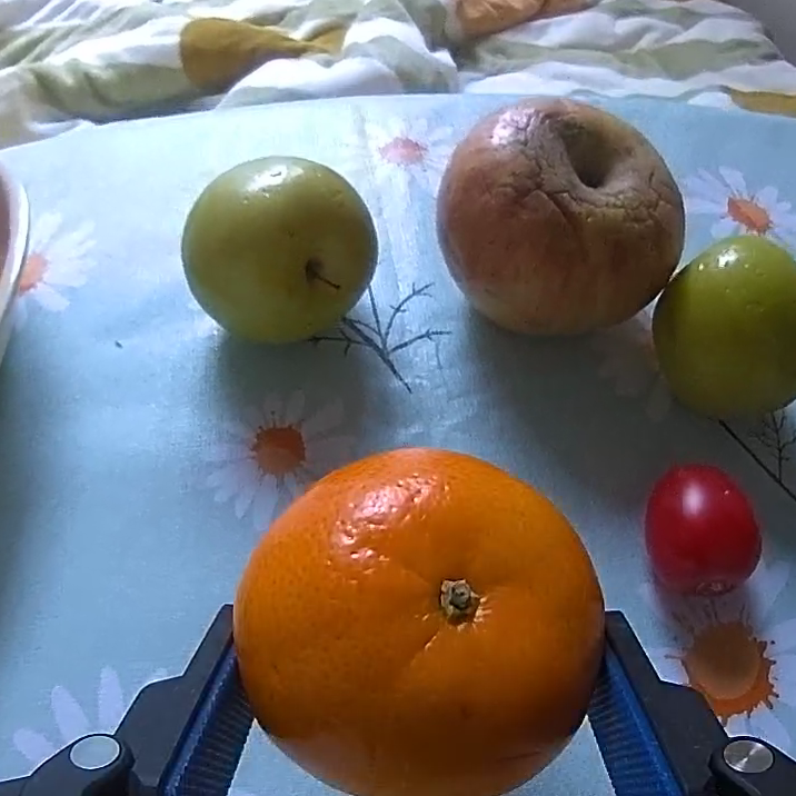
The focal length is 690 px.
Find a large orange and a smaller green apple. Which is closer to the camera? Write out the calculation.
Large orange: at (419, 607), depth ≈ 8.7 cm
Smaller green apple: at (277, 240), depth ≈ 16.6 cm
Comparison: 8.7 < 16.6
Closer to the camera: large orange
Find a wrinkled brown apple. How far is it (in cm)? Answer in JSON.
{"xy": [555, 210], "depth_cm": 16.1}
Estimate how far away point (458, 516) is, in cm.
9.6
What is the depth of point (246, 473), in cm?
17.8
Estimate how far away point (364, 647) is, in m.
0.085
